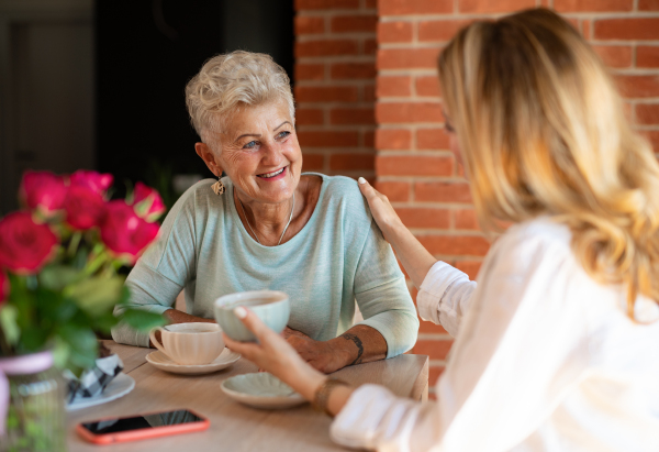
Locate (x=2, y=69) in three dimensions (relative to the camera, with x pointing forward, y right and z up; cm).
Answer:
(482, -253, 121)

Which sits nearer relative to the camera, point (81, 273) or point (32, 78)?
point (81, 273)

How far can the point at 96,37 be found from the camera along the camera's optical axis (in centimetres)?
300

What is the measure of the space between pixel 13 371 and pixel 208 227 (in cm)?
91

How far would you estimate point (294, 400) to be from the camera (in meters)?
0.99

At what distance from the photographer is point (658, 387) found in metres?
0.90

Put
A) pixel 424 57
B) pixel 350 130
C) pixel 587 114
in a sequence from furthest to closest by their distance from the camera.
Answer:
pixel 350 130, pixel 424 57, pixel 587 114

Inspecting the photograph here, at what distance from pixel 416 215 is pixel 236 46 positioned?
3.93 ft

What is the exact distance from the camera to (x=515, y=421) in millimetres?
827

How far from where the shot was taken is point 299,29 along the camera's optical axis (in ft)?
8.70

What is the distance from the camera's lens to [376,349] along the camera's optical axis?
1.29 metres

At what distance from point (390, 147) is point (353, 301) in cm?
73

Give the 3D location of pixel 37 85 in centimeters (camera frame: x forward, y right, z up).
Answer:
(492, -230, 111)

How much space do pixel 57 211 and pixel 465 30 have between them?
624mm

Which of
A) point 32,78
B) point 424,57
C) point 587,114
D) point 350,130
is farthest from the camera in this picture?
point 32,78

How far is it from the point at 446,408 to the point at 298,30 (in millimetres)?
2140

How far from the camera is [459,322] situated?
4.29ft

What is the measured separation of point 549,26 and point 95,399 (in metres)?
0.91

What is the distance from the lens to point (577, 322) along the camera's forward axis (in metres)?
0.83

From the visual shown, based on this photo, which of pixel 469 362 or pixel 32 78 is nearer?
pixel 469 362

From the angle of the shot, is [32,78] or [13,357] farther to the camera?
[32,78]

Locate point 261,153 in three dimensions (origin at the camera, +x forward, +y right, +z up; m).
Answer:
(1.51, -0.16, 0.18)

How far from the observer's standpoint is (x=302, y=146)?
2730 millimetres
